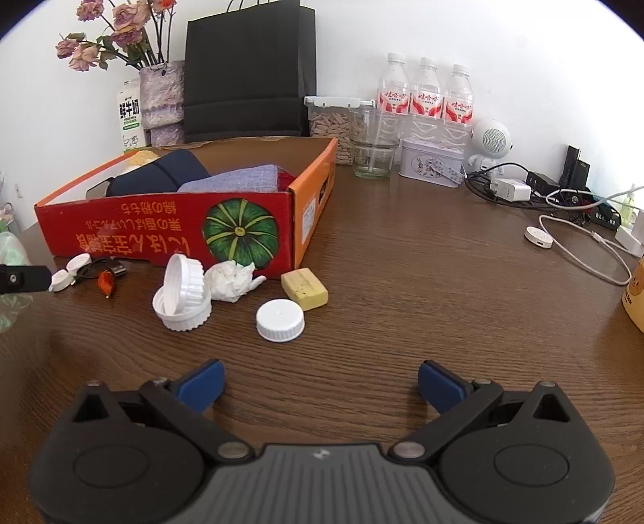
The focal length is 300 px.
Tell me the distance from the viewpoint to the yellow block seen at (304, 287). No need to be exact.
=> Maybe 202 mm.
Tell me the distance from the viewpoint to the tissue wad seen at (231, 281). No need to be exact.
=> Maybe 199 mm.
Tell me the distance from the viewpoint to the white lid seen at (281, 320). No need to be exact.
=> Maybe 179 mm.
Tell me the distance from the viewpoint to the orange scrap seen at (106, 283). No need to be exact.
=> Maybe 202 mm.
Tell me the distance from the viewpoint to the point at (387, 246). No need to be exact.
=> Maybe 274 mm.
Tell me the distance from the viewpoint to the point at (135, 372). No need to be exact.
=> Maybe 152 mm.
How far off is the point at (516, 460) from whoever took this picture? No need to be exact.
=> 45 mm, roughly.
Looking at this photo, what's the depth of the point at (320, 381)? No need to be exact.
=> I'd estimate 158 mm.
